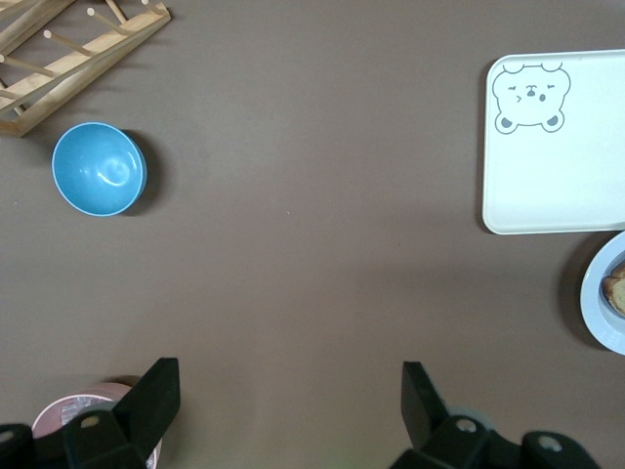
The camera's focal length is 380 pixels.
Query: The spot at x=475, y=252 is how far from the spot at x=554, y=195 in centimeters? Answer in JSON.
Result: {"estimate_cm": 14.9}
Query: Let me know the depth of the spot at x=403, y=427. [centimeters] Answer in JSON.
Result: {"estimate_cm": 66.0}
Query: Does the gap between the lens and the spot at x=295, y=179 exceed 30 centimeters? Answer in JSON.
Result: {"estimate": true}
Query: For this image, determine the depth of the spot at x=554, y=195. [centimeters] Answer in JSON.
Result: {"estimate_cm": 58.9}
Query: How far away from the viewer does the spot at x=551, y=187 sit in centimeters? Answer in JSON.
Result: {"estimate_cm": 58.7}
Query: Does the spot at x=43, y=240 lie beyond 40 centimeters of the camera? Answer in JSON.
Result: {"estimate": true}
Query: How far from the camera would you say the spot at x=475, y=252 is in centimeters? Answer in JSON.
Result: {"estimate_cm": 60.9}
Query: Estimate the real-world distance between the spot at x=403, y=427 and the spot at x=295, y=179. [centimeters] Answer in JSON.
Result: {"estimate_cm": 46.8}
